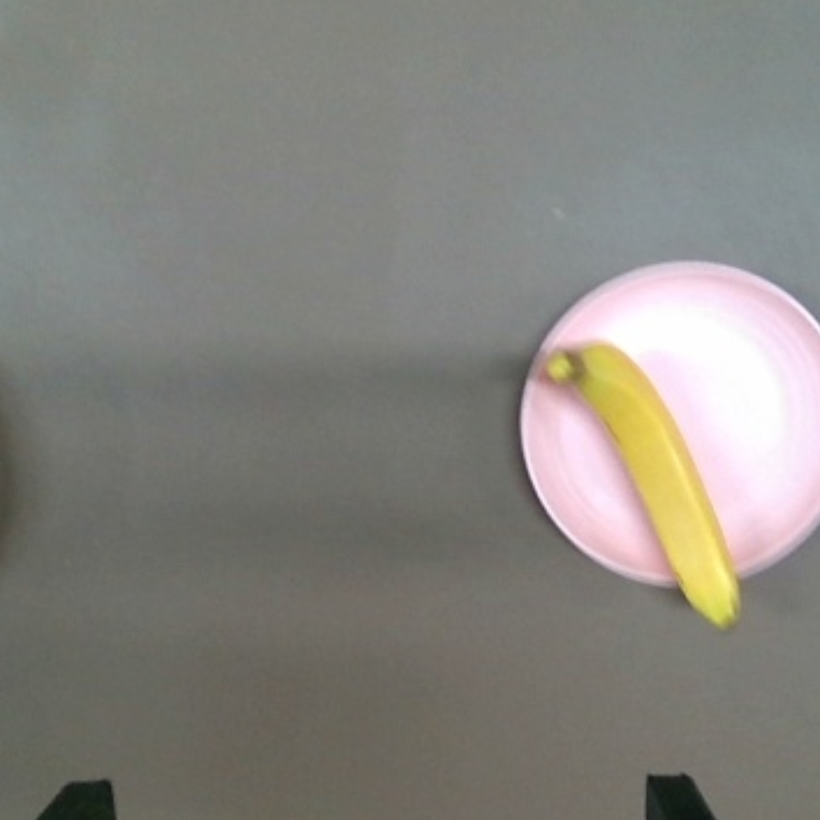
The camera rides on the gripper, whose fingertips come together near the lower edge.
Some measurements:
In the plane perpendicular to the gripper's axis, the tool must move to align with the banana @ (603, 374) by 11.1 cm to the right and 7.0 cm up.
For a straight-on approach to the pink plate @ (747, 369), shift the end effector 20.2 cm to the right and 7.3 cm up.
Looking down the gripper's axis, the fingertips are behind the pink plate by 39.3 cm.
